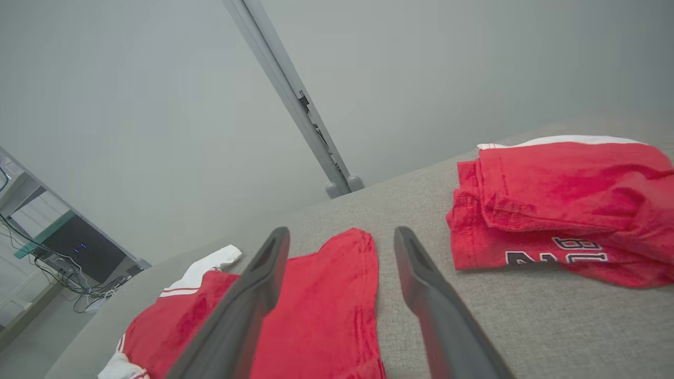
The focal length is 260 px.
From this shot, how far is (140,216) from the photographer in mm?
981

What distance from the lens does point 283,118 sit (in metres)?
0.69

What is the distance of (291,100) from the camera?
655 millimetres

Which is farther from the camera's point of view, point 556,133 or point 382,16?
point 382,16

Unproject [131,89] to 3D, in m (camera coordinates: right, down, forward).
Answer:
(-0.545, -0.325, 0.682)

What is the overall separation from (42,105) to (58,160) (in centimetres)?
20.2

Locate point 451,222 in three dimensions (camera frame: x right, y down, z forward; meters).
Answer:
(0.104, 0.011, 0.231)

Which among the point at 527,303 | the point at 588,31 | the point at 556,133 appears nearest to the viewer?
the point at 527,303

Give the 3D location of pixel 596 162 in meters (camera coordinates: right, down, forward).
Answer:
(0.211, -0.038, 0.199)

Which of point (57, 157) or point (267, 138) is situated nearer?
point (267, 138)

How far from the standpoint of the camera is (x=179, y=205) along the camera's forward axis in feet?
3.02

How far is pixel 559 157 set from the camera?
0.22 meters

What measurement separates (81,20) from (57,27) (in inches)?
3.20

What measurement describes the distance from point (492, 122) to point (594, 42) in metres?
0.23

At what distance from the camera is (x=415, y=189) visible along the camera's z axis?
35.8 centimetres

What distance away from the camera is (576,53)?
506 mm

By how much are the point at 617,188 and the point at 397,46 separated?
0.52 m

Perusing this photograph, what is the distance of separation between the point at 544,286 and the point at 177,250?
121.1 centimetres

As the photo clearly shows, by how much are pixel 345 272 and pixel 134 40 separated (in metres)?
0.77

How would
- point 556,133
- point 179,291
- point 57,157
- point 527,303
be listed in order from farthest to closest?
point 57,157, point 179,291, point 556,133, point 527,303

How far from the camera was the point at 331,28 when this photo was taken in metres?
0.55

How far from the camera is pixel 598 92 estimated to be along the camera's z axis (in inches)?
21.30

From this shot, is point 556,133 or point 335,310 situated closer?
point 335,310
